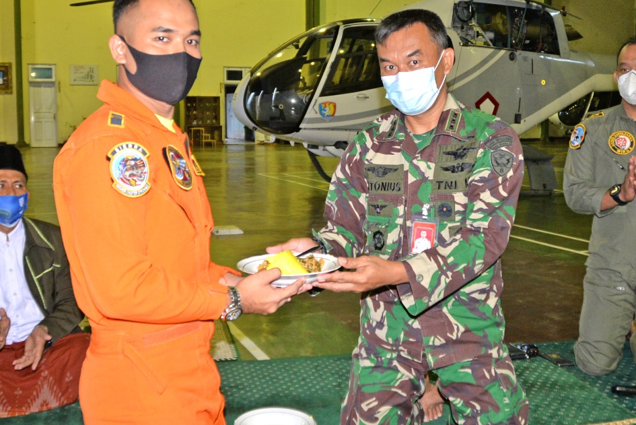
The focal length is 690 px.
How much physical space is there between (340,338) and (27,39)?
18993 mm

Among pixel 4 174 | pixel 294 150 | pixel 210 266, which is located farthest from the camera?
pixel 294 150

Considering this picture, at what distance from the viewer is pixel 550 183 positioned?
11.4 meters

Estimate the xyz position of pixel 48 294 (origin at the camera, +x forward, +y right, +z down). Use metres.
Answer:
(3.52, -1.37, 0.42)

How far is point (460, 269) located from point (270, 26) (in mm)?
21488

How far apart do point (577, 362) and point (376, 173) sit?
2.09 m

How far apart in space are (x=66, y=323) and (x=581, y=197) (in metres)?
2.88

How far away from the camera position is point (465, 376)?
2.58 metres

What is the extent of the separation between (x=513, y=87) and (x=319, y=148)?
9.85 feet

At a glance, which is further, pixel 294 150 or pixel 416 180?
pixel 294 150

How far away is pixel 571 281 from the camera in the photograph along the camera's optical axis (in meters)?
6.07

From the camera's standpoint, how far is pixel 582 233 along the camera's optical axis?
26.9 feet

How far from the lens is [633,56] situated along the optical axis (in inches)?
155

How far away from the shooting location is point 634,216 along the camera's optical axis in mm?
3908

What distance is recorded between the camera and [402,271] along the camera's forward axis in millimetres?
2350

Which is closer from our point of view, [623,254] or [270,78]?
[623,254]

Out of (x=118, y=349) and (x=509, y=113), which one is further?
(x=509, y=113)

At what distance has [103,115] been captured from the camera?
175cm

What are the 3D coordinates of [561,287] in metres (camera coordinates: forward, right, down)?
(5.86, 2.08, 0.64)

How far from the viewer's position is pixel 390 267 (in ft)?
7.53

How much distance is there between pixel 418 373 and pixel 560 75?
907cm

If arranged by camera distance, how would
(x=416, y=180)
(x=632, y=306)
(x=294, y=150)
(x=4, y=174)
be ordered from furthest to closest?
(x=294, y=150), (x=632, y=306), (x=4, y=174), (x=416, y=180)

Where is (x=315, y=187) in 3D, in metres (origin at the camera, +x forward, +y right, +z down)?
(12.49, -0.04, -0.45)
